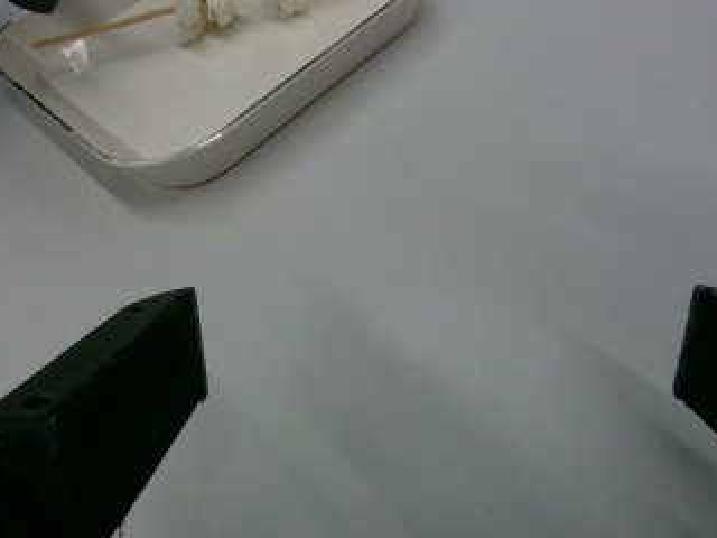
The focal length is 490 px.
Does the camera see the spot at pixel 220,438 at a greater distance than the spot at pixel 308,153? Reply YES or NO.
NO

Does the spot at pixel 166,366 lie beyond 7 inches of the camera? Reply YES or NO.
NO

How far back from the lens is the spot at pixel 574,474? Round it.
4 inches

